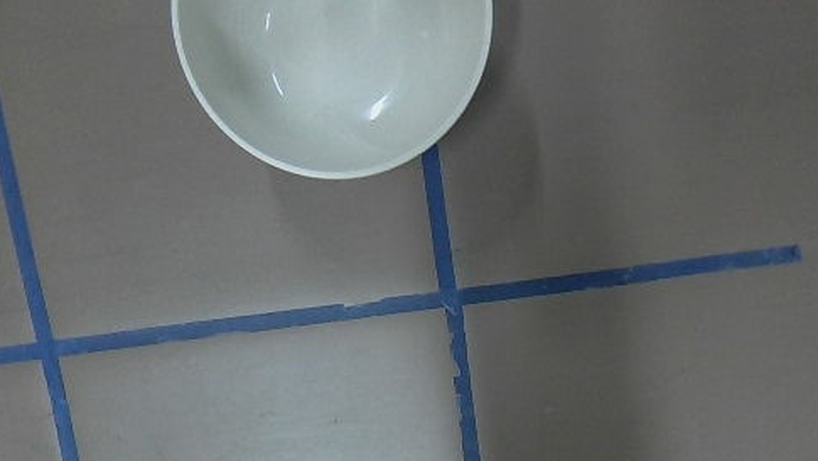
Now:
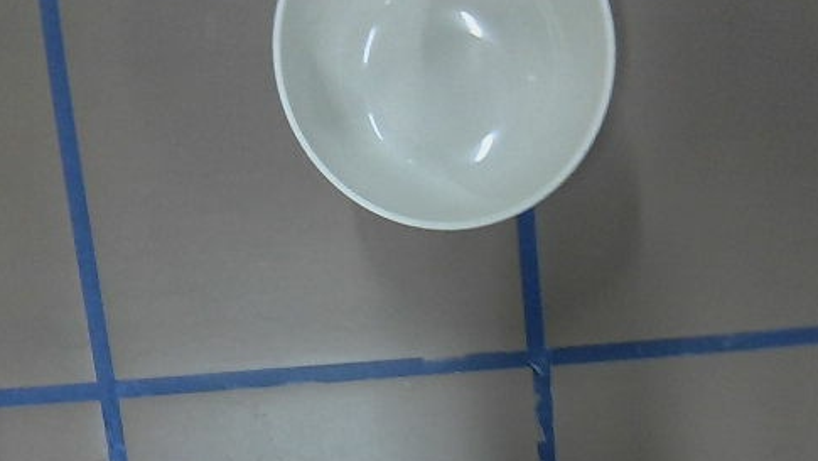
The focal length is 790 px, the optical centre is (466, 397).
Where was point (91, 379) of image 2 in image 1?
[32, 339]
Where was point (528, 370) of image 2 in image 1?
[442, 311]
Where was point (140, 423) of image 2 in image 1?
[80, 378]
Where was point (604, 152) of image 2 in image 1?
[499, 102]
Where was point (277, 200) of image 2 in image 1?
[194, 160]
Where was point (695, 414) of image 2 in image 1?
[598, 345]
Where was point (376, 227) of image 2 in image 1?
[290, 182]
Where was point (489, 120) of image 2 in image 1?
[390, 77]
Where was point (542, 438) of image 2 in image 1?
[458, 373]
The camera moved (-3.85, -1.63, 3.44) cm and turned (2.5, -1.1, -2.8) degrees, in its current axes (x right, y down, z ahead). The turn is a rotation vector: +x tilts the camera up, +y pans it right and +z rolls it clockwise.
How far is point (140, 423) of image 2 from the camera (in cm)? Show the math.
Same point in image 1: (80, 378)
Lens distortion: small
Without the rotation = (80, 378) rotated by (-2.5, 1.1, 2.8) degrees = (99, 394)
Disparity in x = 99 - 140 = -41 px
Pixels from centre = 99 - 466 = -367 px
Depth = (focal length × move right - pixels from centre × move ahead) / disparity = (790 × (-3.85) - (-367) × 3.44) / (-41) = (-3041.5 - (-1262.48)) / (-41) = -1779.02 / (-41) = 43.4 cm
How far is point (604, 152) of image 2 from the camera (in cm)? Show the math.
Same point in image 1: (499, 102)
Lens distortion: small
Without the rotation = (499, 102) rotated by (-2.5, 1.1, 2.8) degrees = (527, 143)
Disparity in x = 527 - 604 = -77 px
Pixels from centre = 527 - 466 = 61 px
Depth = (focal length × move right - pixels from centre × move ahead) / disparity = (790 × (-3.85) - 61 × 3.44) / (-77) = (-3041.5 - 209.84) / (-77) = -3251.34 / (-77) = 42.2 cm
